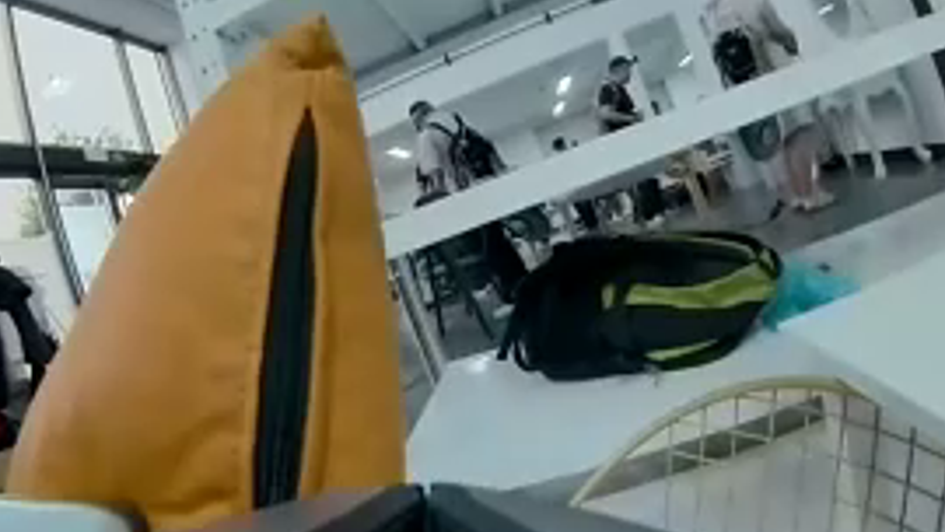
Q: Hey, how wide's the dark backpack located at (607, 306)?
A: Around 8.0 inches across.
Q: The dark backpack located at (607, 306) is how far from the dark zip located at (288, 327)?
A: About 28.4 inches.
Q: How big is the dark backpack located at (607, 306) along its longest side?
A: Roughly 15.8 inches.
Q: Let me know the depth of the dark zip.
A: About 5.9 inches.
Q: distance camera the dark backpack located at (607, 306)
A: Maybe 31.4 inches.
